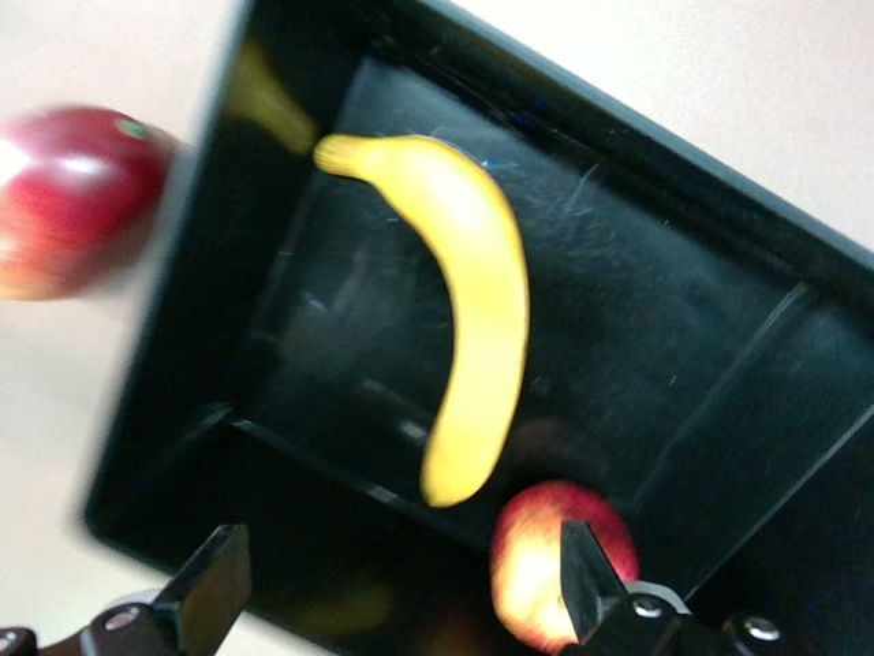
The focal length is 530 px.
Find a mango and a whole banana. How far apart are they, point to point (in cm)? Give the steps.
Mango: pixel (70, 198), depth ≈ 21.8 cm
Whole banana: pixel (478, 313), depth ≈ 23.0 cm
Difference across the image ≈ 17.7 cm
Depth difference = 23.0 - 21.8 = 1.2 cm
Straight-line distance = sqrt(difference across the image^2 + depth difference^2) = sqrt(17.7^2 + 1.2^2) = 17.7 cm
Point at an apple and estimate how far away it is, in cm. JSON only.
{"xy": [546, 566], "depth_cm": 25.0}
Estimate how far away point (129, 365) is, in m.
0.193
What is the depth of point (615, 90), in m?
0.229
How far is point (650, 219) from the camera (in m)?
0.247
